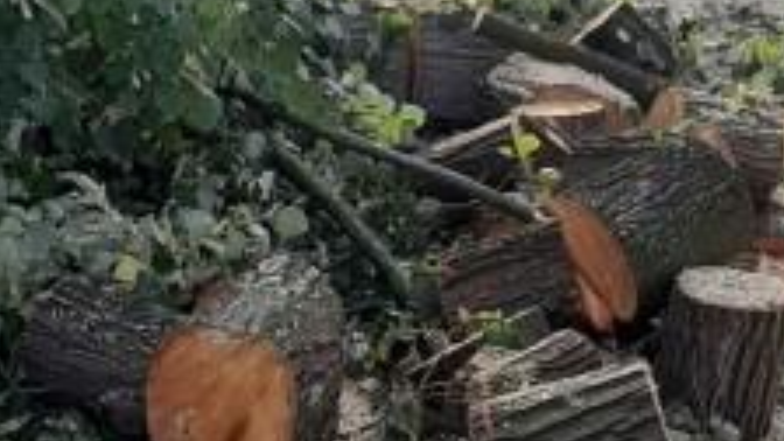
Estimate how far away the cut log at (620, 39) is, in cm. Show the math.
Edge pixels: (577, 31), (678, 70)
True size ≈ 36.9 cm
Size in pixels = √((678 − 577)² + (70 − 31)²) = 108 px
Focal length ≈ 1670 px
Depth = focal length × true size ÷ size in pixels = 1670 × 36.9 ÷ 108 = 570.6 cm
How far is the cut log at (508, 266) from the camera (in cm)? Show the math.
Edge pixels: (438, 276), (574, 276)
True size ≈ 32.0 cm
Size in pixels = 574 − 438 = 136 px
Depth = focal length × true size ÷ size in pixels = 1670 × 32.0 ÷ 136 = 392.9 cm
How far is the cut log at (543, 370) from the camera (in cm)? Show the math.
Edge pixels: (465, 401), (606, 352)
True size ≈ 31.5 cm
Size in pixels = √((606 − 465)² + (401 − 352)²) = 149 px
Depth = focal length × true size ÷ size in pixels = 1670 × 31.5 ÷ 149 = 353.1 cm
